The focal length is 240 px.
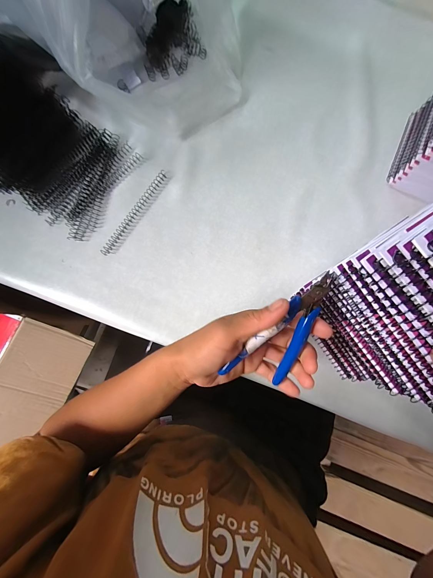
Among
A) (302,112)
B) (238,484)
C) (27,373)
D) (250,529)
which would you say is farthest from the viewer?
(27,373)

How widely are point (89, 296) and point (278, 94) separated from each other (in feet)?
1.447

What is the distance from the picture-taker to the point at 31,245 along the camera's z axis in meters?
0.371

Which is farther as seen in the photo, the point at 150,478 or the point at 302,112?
the point at 302,112

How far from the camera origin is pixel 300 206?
368mm

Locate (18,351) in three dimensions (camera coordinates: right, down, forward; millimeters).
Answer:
(-387, 122, 469)

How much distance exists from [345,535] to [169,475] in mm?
1024

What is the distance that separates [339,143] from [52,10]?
38.7 centimetres

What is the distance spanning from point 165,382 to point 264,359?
0.101 meters

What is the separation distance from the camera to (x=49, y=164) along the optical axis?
1.281ft

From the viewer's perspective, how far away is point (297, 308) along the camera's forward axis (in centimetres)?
19.9

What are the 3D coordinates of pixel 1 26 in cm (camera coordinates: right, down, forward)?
(-29.1, -35.5, 32.5)

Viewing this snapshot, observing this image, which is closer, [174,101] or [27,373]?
[174,101]

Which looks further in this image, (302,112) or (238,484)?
(302,112)

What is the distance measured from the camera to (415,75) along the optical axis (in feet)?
1.281

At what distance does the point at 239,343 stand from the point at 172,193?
28.0 centimetres

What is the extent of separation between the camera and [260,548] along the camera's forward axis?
0.627 feet

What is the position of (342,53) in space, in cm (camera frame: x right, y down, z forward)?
(21.7, -40.3, 41.1)

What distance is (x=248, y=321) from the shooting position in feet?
0.622

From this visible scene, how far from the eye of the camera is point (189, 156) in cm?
38.1

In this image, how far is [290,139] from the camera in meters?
0.384

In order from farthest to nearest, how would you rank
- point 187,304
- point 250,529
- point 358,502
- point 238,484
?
point 358,502, point 187,304, point 238,484, point 250,529

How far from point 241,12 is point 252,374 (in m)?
0.614
